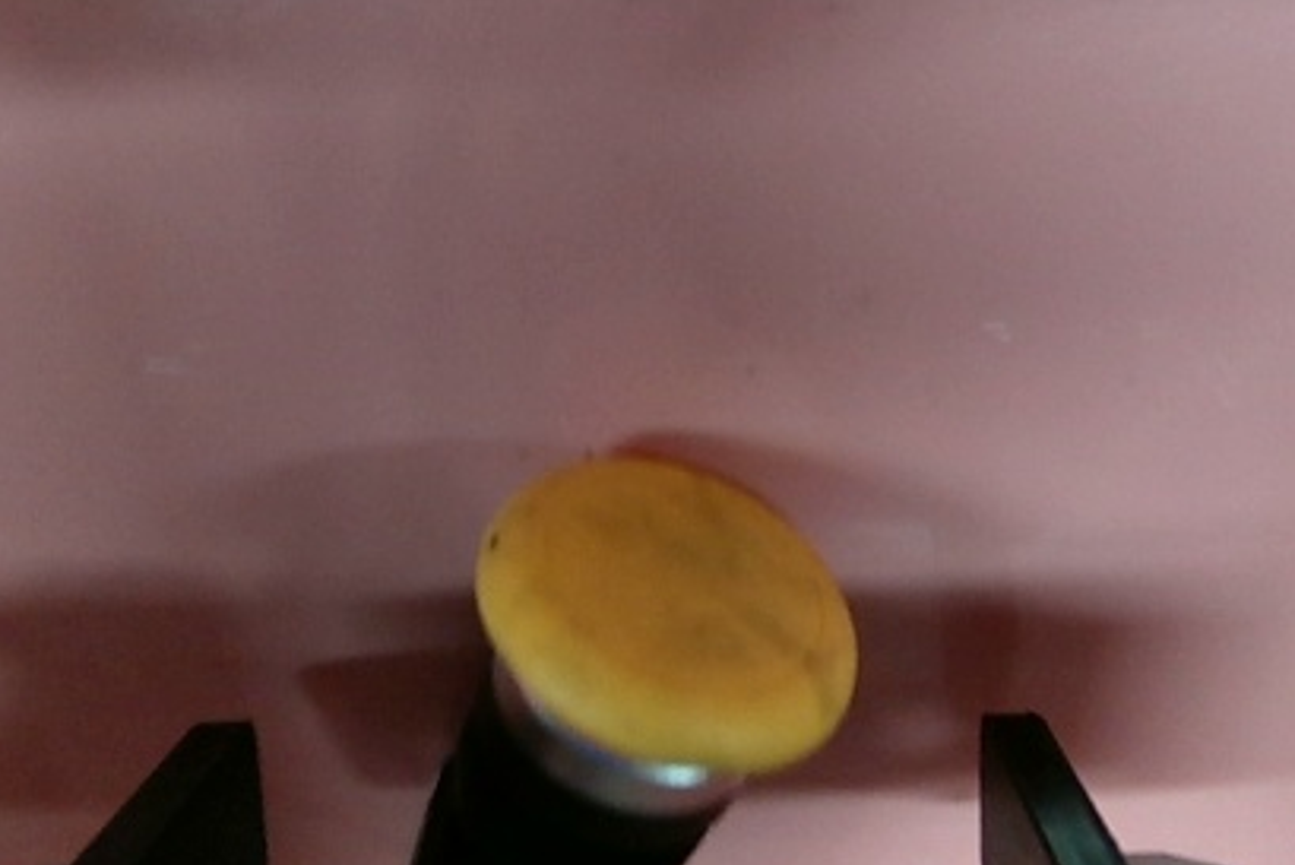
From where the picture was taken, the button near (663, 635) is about 11.3 centimetres away.
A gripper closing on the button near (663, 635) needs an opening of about 3.9 centimetres.
